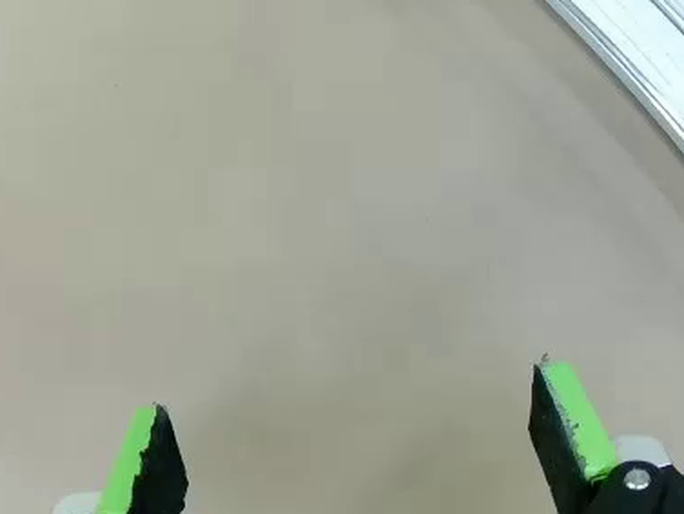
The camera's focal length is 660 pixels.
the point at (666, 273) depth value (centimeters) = 23.3
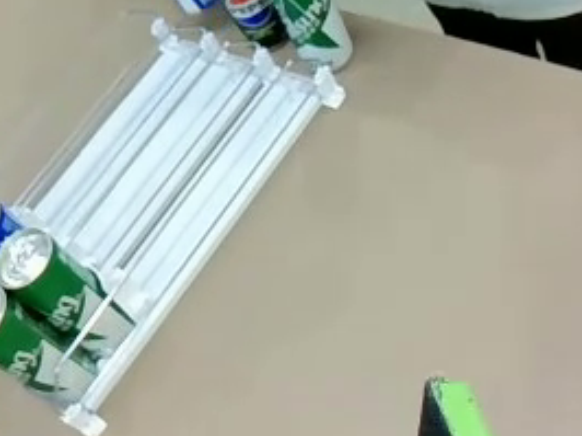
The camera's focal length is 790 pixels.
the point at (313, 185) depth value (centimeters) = 69.0
